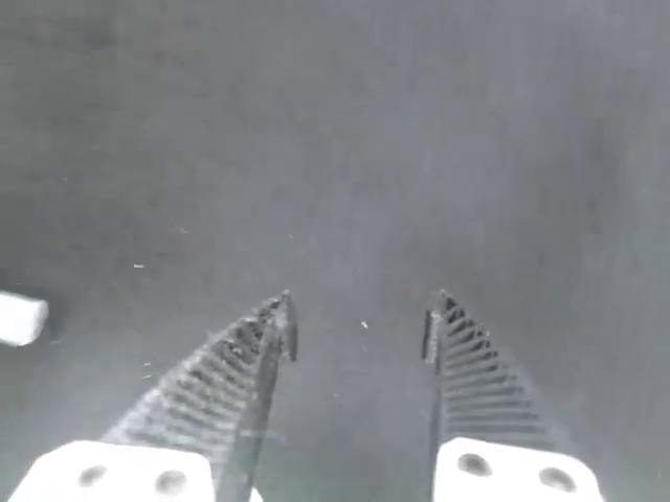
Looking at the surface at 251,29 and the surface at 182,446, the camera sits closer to the surface at 182,446.
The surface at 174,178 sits 7.9 in from the camera.
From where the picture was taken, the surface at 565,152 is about 8.8 in away.
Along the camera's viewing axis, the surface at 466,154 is 8.6 in out.
